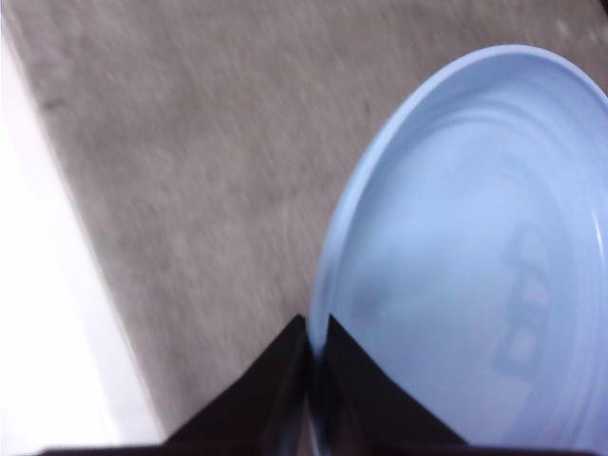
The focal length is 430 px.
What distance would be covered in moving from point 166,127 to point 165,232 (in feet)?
0.156

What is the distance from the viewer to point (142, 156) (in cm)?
19.0

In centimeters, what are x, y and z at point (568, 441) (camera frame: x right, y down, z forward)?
(9.9, 8.2, 16.4)

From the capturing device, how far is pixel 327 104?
20.9 cm

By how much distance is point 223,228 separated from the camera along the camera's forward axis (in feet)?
0.627

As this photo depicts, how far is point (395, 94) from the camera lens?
217 millimetres

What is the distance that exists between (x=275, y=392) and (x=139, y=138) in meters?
0.148

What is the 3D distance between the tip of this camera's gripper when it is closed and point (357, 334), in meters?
0.015

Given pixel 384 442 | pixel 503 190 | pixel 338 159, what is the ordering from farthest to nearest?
pixel 338 159, pixel 503 190, pixel 384 442

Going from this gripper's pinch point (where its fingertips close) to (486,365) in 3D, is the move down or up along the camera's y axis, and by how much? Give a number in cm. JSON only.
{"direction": "down", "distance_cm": 1.9}

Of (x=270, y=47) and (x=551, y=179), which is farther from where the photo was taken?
(x=270, y=47)

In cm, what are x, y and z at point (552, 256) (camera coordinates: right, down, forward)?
(9.1, 1.2, 16.4)

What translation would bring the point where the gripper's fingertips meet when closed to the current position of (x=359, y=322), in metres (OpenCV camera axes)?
(0.013, -0.001, 0.006)

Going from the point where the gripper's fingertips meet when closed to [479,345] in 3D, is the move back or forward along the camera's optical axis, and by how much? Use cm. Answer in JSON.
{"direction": "forward", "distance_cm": 2.6}

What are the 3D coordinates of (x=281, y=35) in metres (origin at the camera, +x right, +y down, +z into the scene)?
(-0.015, -0.094, 0.211)

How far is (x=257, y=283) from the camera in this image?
19.0cm

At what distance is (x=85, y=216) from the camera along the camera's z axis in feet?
0.596

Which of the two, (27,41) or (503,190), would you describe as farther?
(27,41)

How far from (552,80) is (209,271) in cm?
15.0

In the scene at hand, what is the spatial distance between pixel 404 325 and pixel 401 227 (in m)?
0.031

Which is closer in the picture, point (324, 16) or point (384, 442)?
point (384, 442)

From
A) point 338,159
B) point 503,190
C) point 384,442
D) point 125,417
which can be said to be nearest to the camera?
point 384,442

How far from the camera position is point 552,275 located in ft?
0.538

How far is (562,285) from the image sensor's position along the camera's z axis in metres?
0.167

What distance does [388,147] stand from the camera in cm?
11.6

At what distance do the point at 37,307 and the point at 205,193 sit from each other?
8.1 centimetres

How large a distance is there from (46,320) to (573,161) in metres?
0.216
